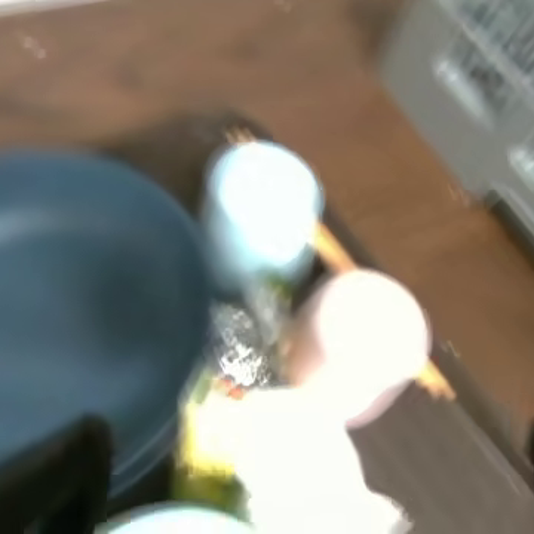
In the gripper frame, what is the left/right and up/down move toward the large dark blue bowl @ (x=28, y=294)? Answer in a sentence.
The gripper should go 0.182m left and 0.072m down.
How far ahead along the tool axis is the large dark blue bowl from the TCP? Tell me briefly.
Estimated 0.187m.
